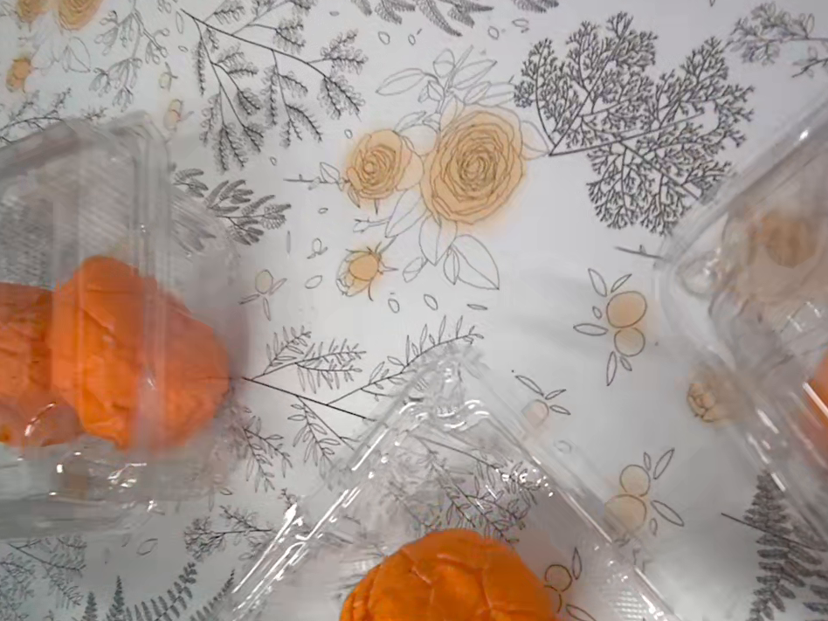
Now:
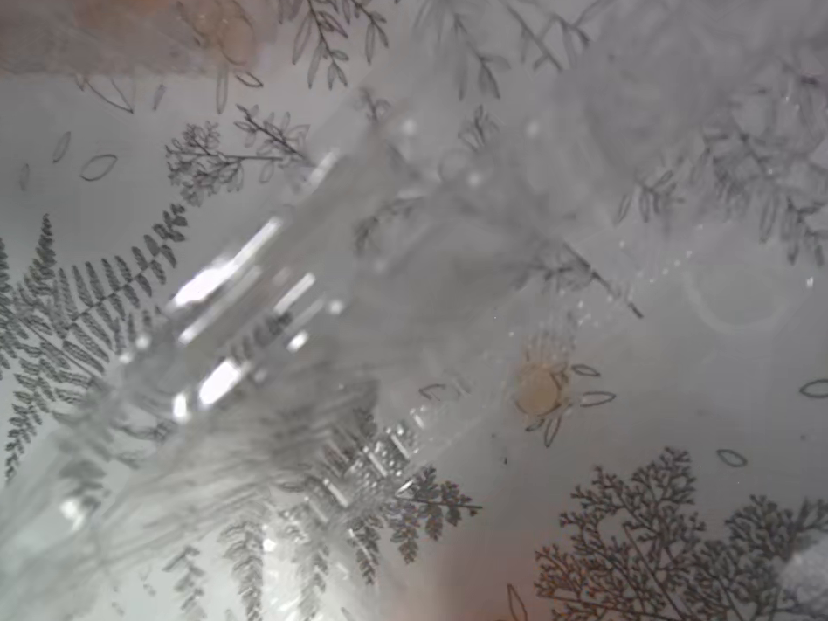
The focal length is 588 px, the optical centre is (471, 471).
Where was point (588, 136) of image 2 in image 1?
[394, 504]
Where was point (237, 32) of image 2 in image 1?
[217, 466]
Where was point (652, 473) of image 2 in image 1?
out of view
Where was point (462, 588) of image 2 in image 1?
out of view
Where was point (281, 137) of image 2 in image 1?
[243, 520]
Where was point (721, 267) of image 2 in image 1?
hidden
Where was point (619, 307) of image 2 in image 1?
hidden
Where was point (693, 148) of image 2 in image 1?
[445, 505]
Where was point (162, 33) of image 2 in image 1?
[178, 472]
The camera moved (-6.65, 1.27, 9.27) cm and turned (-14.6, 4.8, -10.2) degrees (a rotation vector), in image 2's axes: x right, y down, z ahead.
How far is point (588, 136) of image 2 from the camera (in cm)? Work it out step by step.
Same point in image 1: (394, 504)
Lens distortion: small, but non-square pixels can throw off triangulation
Depth: about 11.8 cm
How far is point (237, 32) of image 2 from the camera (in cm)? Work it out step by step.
Same point in image 1: (217, 466)
Lens distortion: small, but non-square pixels can throw off triangulation
Depth: about 13.9 cm
